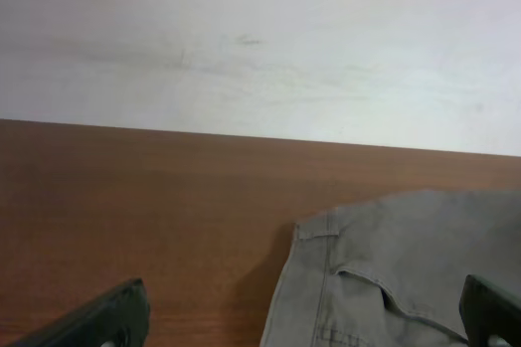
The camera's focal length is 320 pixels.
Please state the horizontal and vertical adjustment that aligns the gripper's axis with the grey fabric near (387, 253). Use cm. right by 9.3cm, then down by 17.1cm
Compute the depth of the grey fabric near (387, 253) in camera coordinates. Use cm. approximately 37.7cm
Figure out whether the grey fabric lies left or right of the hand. right
